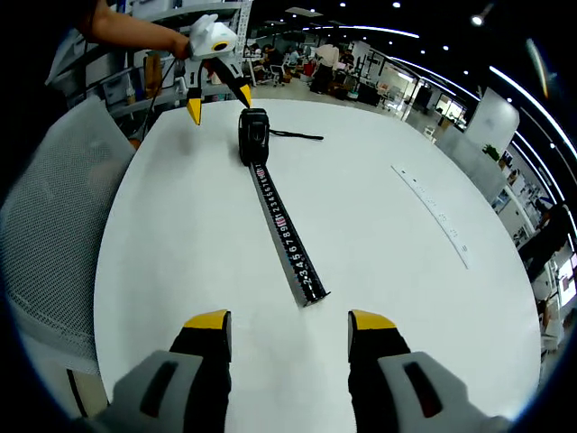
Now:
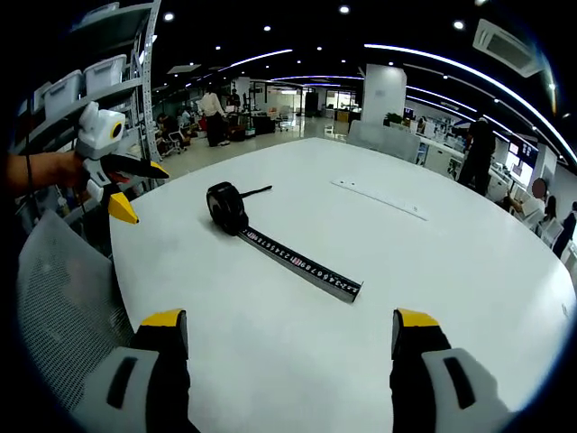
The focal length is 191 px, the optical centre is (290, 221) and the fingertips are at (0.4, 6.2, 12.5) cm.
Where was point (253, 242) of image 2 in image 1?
[257, 179]
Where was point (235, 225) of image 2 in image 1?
[251, 155]
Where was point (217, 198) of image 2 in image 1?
[243, 121]
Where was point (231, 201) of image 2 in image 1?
[258, 130]
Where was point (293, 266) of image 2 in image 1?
[272, 225]
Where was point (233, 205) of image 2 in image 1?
[261, 135]
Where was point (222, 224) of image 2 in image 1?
[240, 148]
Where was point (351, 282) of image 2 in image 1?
[318, 282]
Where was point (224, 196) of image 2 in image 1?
[250, 120]
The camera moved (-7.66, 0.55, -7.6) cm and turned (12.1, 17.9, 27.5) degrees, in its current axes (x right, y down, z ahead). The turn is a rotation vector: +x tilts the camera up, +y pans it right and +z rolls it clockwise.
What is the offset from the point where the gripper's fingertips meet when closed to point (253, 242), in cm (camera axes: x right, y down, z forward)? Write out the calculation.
Same point in image 1: (257, 179)
Lens distortion: small
Without the rotation = (257, 179) rotated by (-12.1, -17.9, -27.5) degrees = (185, 253)
Disparity in x = 185 - 253 = -68 px
Pixels from centre = 185 - 290 = -105 px
Depth = (focal length * move right - pixels from centre * move ahead) / disparity = (191 * (-7.66) - (-105) * (-7.6)) / (-68) = (-1463.06 - 798) / (-68) = -2261.06 / (-68) = 33.3 cm
Right of the camera = (x - centre x) * depth / focal length = (253 - 290) * 33.3 / 191 = -6.5 cm
Down from the camera = (y - centre y) * depth / focal length = (242 - 221) * 33.3 / 191 = 3.7 cm
Offset = (right, down, depth) - fingertips = (-6.5, 3.7, 33.3) - (0.4, 6.2, 12.5) = (-6.9, -2.5, 20.8) cm
Between the fingers? no
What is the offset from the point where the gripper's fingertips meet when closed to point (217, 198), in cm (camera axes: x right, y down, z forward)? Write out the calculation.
Same point in image 1: (243, 121)
Lens distortion: too large to triangulate
Estimated depth: about 32.3 cm
Right of the camera: about -13.0 cm
Down from the camera: about -4.0 cm
Offset = (right, down, depth) - fingertips = (-13.0, -4.0, 32.3) - (0.4, 6.2, 12.5) = (-13.4, -10.2, 19.8) cm
Between the fingers? no
